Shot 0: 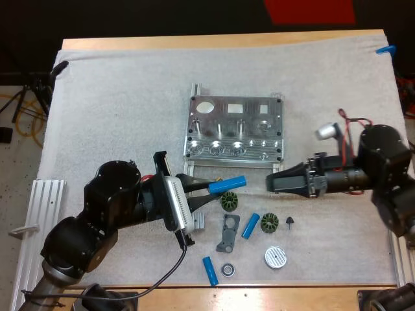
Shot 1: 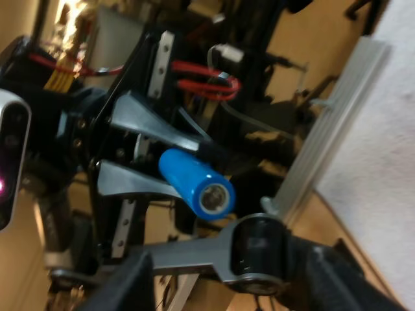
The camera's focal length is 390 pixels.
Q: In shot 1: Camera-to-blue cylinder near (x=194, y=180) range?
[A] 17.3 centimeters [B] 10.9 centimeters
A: A
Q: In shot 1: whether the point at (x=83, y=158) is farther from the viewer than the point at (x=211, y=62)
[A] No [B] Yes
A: A
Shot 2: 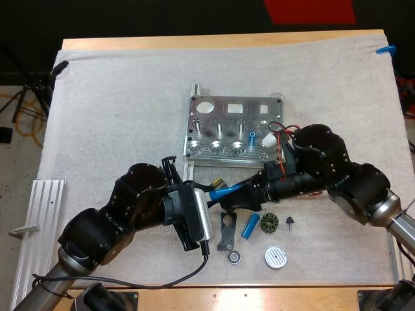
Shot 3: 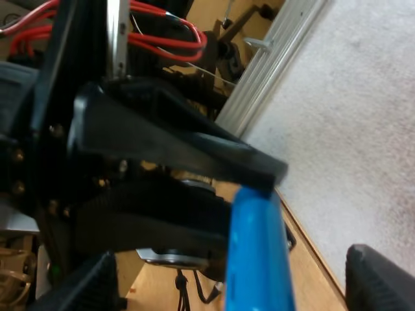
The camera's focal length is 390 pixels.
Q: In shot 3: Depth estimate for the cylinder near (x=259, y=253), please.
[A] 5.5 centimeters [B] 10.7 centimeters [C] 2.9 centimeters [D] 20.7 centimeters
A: B
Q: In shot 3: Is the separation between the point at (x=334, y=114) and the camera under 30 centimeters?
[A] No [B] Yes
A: A
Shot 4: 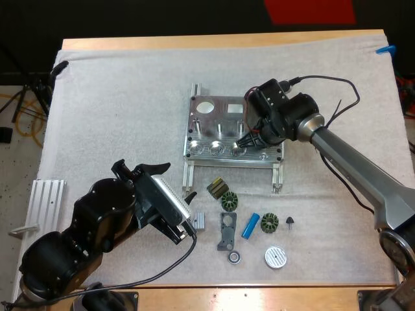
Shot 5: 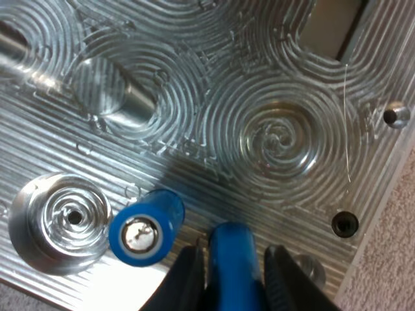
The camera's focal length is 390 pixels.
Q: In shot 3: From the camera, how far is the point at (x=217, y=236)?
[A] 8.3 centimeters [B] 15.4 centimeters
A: B
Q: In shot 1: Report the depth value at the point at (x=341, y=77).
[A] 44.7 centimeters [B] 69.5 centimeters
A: B
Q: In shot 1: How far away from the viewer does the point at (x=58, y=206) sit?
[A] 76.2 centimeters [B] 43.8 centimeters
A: B
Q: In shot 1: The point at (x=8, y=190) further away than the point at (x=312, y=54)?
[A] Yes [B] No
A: B
